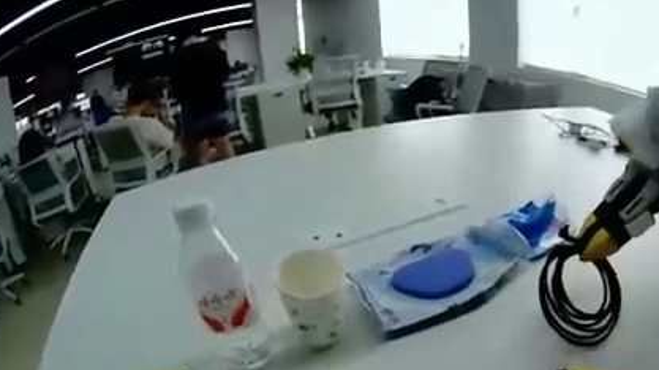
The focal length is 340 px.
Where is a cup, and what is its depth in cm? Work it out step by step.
Location: (310, 275)
Edges: (310, 250), (310, 347)
Span in pixels = 347 - 250 = 97 px
Actual span ~ 9.6 cm
Depth = focal length * actual span / span in pixels = 340 * 9.6 / 97 = 33.6 cm
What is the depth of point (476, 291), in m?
0.36
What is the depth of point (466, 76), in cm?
206.2
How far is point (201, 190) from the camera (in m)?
0.73
